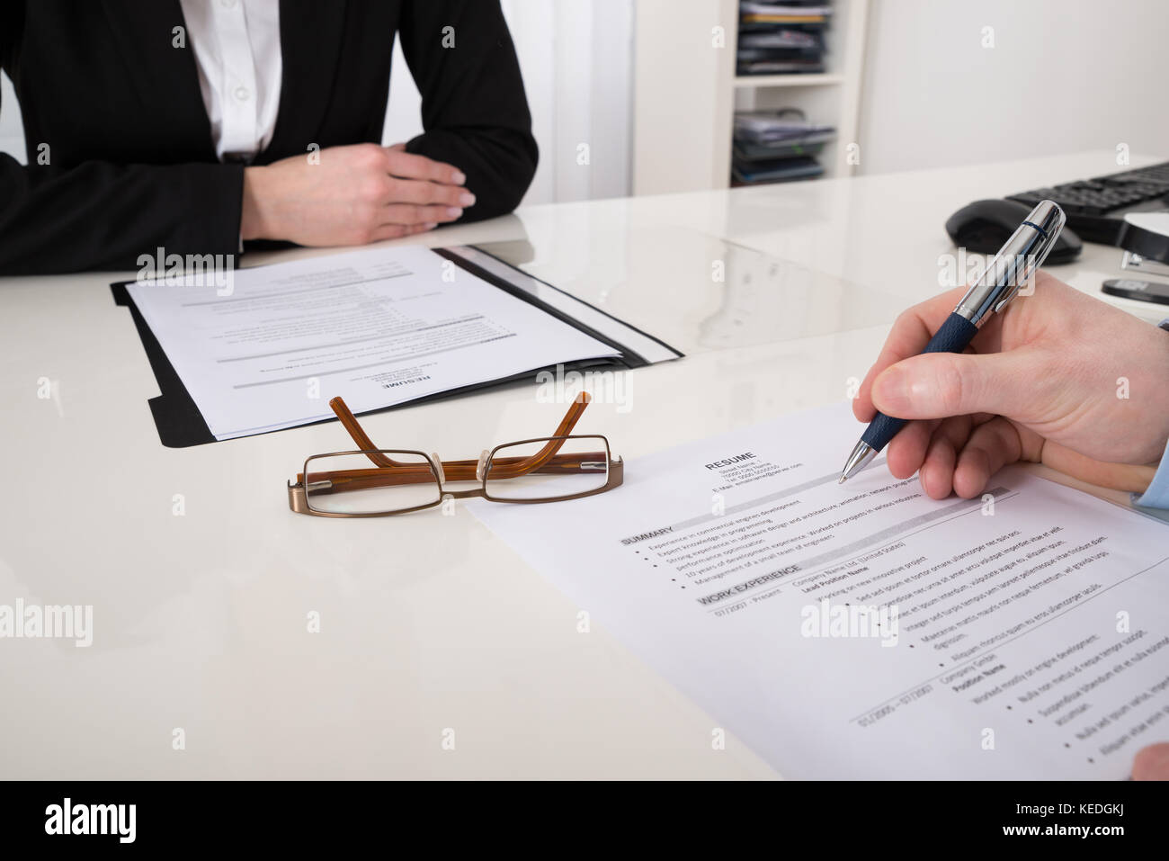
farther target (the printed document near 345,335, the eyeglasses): the printed document
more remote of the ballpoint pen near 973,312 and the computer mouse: the computer mouse
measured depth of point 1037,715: 40.0 centimeters
